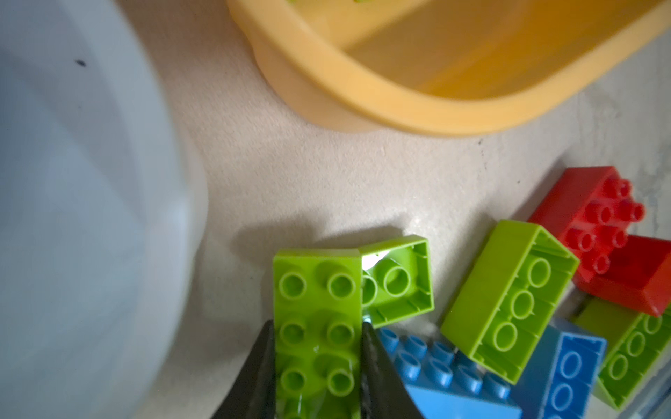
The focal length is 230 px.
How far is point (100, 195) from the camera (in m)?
0.085
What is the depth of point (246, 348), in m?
0.104
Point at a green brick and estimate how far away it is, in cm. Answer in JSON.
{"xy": [502, 310], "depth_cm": 11.1}
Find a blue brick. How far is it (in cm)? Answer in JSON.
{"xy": [451, 391], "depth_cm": 9.3}
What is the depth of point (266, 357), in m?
0.074
